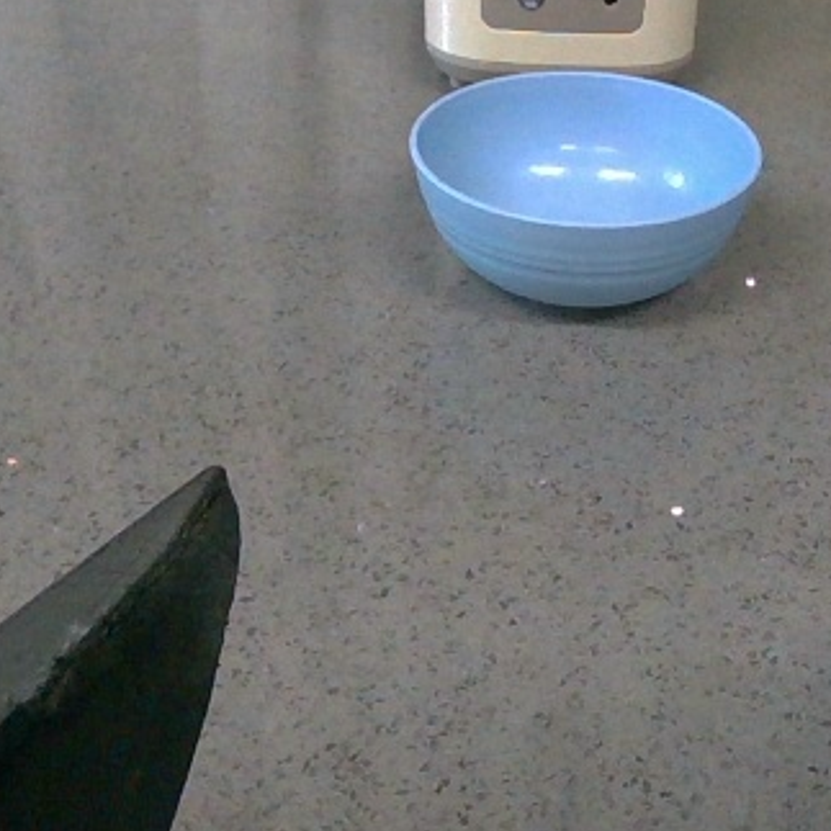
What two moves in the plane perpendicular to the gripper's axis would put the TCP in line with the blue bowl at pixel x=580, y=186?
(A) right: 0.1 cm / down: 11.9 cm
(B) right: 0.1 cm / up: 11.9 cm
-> (A) right: 0.1 cm / down: 11.9 cm
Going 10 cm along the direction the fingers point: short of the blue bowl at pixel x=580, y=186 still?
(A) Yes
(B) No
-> (A) Yes
